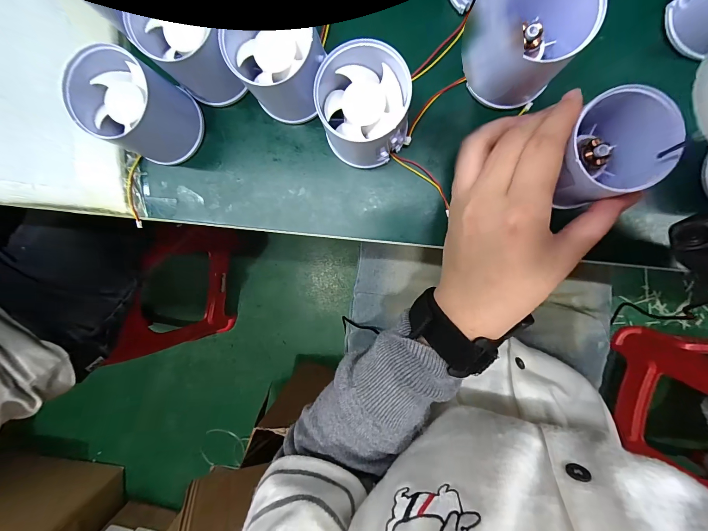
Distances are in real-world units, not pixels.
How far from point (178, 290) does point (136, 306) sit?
28.4 cm

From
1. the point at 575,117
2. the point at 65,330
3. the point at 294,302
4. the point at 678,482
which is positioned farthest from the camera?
the point at 294,302

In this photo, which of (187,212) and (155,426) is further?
(155,426)

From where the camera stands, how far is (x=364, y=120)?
0.17m

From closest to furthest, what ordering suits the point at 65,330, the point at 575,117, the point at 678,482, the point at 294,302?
the point at 575,117
the point at 678,482
the point at 65,330
the point at 294,302

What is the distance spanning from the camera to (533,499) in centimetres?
17.7

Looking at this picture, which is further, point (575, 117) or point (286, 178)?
point (286, 178)

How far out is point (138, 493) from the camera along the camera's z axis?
1053 mm

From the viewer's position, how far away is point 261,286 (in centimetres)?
97.1

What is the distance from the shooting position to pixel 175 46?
17.9cm

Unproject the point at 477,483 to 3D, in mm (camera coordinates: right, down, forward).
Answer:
(70, 123, 172)

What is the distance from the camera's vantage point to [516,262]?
0.15 meters

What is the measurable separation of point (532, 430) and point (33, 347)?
0.59 metres

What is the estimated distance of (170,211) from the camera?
0.22 metres

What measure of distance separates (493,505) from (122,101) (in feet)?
1.04

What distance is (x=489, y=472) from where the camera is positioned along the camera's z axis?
7.00 inches

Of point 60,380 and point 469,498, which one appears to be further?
point 60,380

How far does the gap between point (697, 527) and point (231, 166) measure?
1.159 ft

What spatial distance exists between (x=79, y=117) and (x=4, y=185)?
4.13 inches

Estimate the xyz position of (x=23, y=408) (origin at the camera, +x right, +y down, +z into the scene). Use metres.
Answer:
(-0.476, 0.206, 0.438)

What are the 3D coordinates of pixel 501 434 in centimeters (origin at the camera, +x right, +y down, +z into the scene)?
(10.1, 11.6, 20.8)

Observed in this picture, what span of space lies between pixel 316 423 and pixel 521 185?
225 millimetres

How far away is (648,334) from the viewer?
86.0cm
